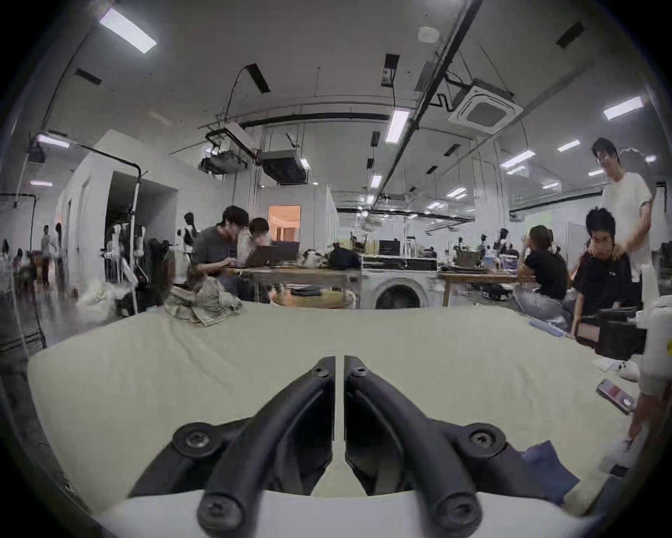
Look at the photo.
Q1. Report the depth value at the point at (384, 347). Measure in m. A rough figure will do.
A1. 0.58 metres

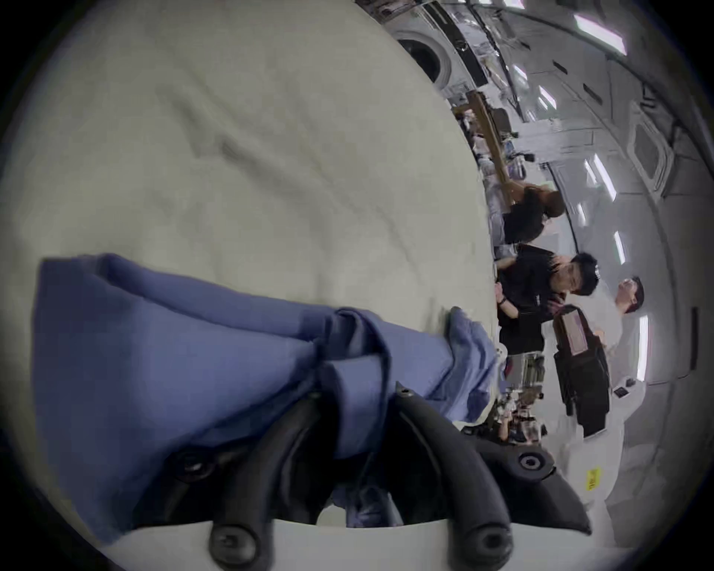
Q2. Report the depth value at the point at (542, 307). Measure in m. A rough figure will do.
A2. 0.92 metres

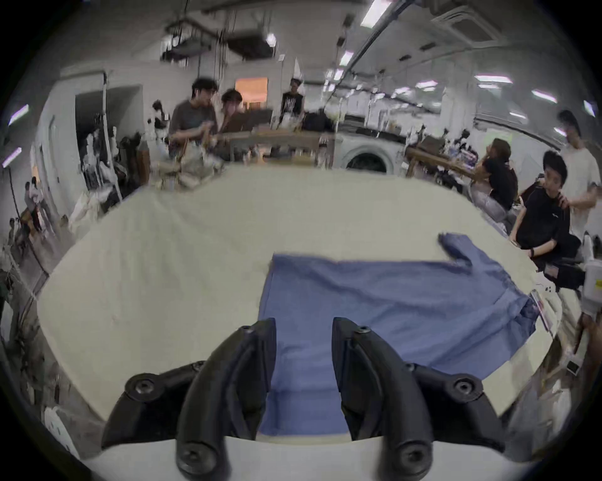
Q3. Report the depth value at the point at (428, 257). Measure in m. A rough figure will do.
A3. 0.36 metres

